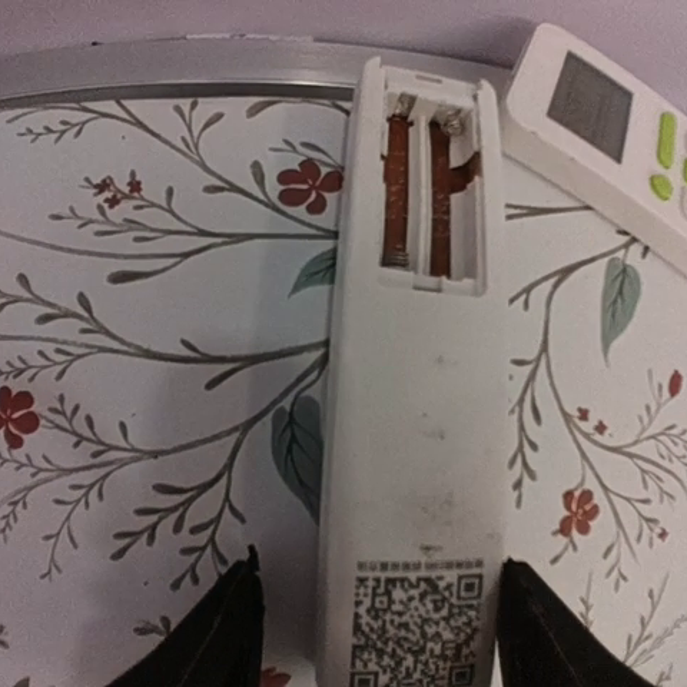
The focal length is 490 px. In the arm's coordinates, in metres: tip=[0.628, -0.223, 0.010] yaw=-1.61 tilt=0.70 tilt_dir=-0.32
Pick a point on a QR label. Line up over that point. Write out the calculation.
QR label: at (418, 627)
Where the gripper would land: (379, 584)
Error right in the picture ~ 0.003 m
Error up in the picture ~ -0.004 m
Picture right, in the arm's axes = (cos(yaw), sin(yaw)) = (cos(-1.61), sin(-1.61)) = (-0.039, -0.999)
Picture up, in the arm's axes = (-sin(yaw), cos(yaw)) = (0.999, -0.039)
Move = error right * picture right + error up * picture up = 0.003 * (-0.039, -0.999) + (-0.004) * (0.999, -0.039) = (-0.004, -0.003) m
Target = tip + move = (0.628, -0.223) + (-0.004, -0.003) = (0.624, -0.226) m
Length of the move = sqrt((-0.004)**2 + (-0.003)**2) = 0.005 m
Lined up before moving (within 0.02 m)? 0.005 < 0.02, so yes
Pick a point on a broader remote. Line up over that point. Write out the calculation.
Broader remote: at (654, 158)
Where the gripper would land: (379, 584)
Error right in the picture ~ 0.087 m
Error up in the picture ~ 0.112 m
Picture right, in the arm's axes = (cos(yaw), sin(yaw)) = (cos(-1.61), sin(-1.61)) = (-0.039, -0.999)
Picture up, in the arm's axes = (-sin(yaw), cos(yaw)) = (0.999, -0.039)
Move = error right * picture right + error up * picture up = 0.087 * (-0.039, -0.999) + 0.112 * (0.999, -0.039) = (0.108, -0.091) m
Target = tip + move = (0.628, -0.223) + (0.108, -0.091) = (0.736, -0.314) m
Length of the move = sqrt(0.108**2 + (-0.091)**2) = 0.141 m
Lined up before moving (within 0.02 m)? 0.141 >= 0.02, so no
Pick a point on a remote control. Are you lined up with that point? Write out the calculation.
Remote control: at (418, 430)
Where the gripper would land: (379, 584)
Error right in the picture ~ 0.003 m
Error up in the picture ~ 0.033 m
Picture right, in the arm's axes = (cos(yaw), sin(yaw)) = (cos(-1.61), sin(-1.61)) = (-0.039, -0.999)
Picture up, in the arm's axes = (-sin(yaw), cos(yaw)) = (0.999, -0.039)
Move = error right * picture right + error up * picture up = 0.003 * (-0.039, -0.999) + 0.033 * (0.999, -0.039) = (0.033, -0.004) m
Target = tip + move = (0.628, -0.223) + (0.033, -0.004) = (0.661, -0.227) m
Length of the move = sqrt(0.033**2 + (-0.004)**2) = 0.033 m
Lined up (within 0.02 m)? 0.033 >= 0.02, so no
